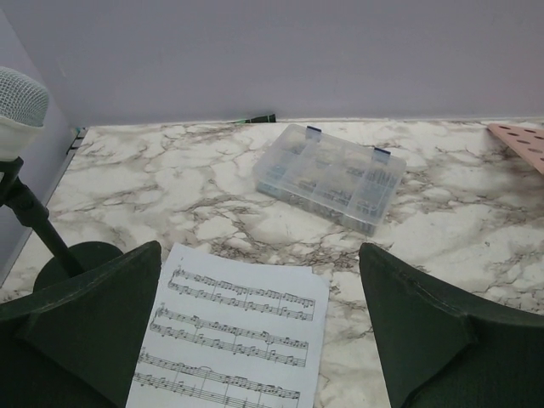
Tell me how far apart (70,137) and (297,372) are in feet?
2.00

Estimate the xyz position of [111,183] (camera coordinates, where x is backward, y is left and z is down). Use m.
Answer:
(-0.536, 0.264, -0.041)

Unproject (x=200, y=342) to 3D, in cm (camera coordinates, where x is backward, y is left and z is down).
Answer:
(-37.1, 8.4, 15.1)

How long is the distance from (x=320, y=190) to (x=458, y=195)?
0.23m

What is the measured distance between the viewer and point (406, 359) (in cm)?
9.8

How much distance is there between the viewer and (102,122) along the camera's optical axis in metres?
0.65

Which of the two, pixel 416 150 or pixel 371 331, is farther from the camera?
pixel 416 150

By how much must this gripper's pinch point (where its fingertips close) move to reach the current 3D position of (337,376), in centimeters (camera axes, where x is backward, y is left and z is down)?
(-20.1, -7.3, 15.9)

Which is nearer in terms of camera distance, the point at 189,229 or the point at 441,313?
the point at 441,313

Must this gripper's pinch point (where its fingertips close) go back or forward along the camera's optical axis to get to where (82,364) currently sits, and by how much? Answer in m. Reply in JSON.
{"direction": "back", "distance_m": 0.061}

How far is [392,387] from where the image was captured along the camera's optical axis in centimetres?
11.0

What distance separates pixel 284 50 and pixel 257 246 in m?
0.34

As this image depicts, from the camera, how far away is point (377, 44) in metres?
0.55

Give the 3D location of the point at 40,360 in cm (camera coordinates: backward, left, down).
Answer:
(-7.2, 5.1, 3.3)

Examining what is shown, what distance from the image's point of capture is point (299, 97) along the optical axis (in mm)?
625

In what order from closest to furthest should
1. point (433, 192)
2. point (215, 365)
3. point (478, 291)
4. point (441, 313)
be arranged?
1. point (441, 313)
2. point (215, 365)
3. point (478, 291)
4. point (433, 192)

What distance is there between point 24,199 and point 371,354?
0.38 m

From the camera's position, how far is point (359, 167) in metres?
0.49

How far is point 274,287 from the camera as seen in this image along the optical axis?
0.41 m

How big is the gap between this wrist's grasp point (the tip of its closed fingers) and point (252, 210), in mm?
350

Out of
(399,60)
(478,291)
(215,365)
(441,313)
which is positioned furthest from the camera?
(399,60)

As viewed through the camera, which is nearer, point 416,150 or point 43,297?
point 43,297

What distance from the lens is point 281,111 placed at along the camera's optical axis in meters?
0.65

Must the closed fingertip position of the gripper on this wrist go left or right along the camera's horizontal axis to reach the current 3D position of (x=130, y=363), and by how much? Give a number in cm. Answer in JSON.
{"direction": "left", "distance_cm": 4.5}

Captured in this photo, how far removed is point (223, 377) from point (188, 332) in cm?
6.5

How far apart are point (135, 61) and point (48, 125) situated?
197 millimetres

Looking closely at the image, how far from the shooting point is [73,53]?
549 millimetres
